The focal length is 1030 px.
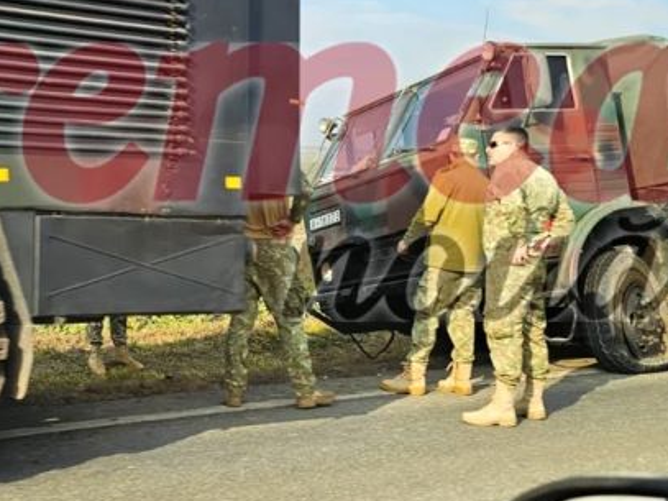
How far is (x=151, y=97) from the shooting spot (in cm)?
508

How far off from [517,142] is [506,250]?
0.69m

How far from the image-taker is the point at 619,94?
8.96m

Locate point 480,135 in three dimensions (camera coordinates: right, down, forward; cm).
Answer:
(112, -90, 820)

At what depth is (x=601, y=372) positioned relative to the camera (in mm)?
8719

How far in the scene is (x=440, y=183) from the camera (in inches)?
297

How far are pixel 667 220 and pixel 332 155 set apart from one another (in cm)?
288

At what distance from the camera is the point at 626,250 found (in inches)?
340

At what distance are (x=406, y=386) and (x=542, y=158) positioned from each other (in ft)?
7.45

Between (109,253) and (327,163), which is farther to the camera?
(327,163)

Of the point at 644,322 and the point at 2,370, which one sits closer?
the point at 2,370

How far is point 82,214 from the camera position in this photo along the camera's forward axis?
478cm

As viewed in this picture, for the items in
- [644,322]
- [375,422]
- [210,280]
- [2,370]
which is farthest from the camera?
[644,322]

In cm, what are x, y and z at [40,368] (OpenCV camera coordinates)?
(-225, 91, 769)

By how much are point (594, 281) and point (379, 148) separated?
2.03 metres

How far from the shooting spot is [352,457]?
523cm

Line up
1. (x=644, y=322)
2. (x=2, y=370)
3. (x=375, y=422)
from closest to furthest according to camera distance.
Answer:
(x=2, y=370)
(x=375, y=422)
(x=644, y=322)

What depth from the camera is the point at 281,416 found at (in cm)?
635

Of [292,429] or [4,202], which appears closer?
[4,202]

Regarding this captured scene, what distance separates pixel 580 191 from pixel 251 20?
3.96 m

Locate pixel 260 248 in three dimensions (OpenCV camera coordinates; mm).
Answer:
(-487, -11, 6698)

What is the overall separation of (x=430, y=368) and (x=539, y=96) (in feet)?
7.95

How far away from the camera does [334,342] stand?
10.2m
